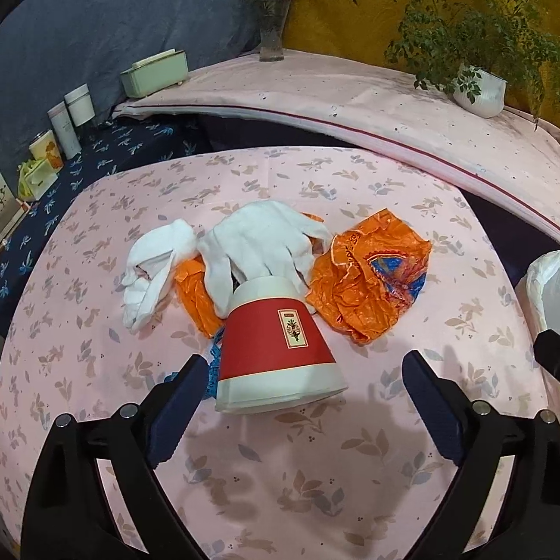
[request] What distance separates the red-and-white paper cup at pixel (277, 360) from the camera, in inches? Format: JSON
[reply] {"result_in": 6.0}
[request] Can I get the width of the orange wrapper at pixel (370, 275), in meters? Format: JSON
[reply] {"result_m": 0.085}
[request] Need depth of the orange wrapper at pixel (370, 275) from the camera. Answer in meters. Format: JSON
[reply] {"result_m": 0.207}
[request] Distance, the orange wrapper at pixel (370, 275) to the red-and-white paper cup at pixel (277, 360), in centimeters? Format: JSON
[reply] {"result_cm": 10.3}
